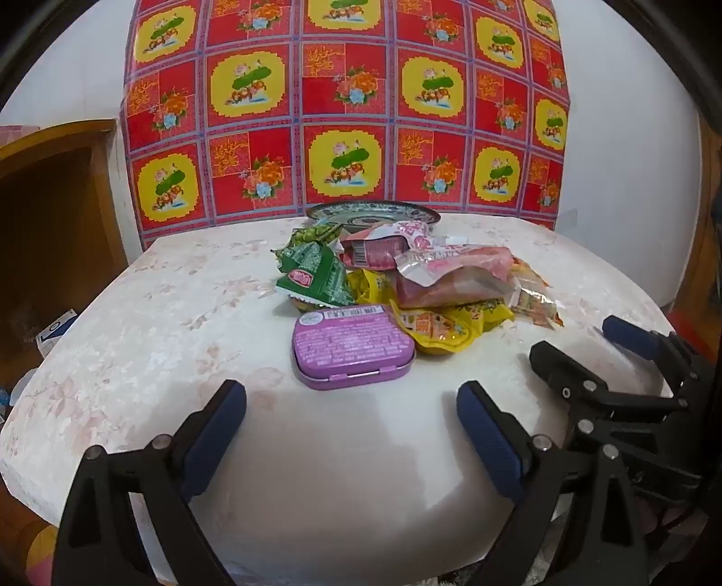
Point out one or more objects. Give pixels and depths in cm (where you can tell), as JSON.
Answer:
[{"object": "wooden cabinet", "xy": [49, 216]}, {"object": "green packet", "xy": [316, 275], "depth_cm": 16.2}, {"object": "purple tin", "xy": [352, 344], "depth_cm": 12.6}]

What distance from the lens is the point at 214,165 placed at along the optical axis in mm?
348

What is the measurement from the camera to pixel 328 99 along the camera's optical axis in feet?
1.070

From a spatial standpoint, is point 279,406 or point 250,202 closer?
point 279,406

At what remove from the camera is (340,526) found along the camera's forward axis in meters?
0.071

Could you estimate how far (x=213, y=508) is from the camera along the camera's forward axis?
0.236 ft

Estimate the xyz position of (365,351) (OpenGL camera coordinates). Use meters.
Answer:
(0.007, -0.020, -0.123)

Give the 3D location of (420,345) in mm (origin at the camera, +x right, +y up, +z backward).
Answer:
(35, -19, -131)

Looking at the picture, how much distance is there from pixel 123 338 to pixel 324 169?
358mm

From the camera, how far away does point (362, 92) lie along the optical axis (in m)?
0.326

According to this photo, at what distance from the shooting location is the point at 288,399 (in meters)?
0.119

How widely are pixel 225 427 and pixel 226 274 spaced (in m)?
0.169

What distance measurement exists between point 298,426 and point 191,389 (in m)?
0.061

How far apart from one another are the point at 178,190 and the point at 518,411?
1.614 ft

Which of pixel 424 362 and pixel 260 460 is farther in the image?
pixel 424 362

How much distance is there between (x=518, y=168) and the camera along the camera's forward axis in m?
0.423

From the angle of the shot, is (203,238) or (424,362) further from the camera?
(203,238)

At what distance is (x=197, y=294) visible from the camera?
0.653ft
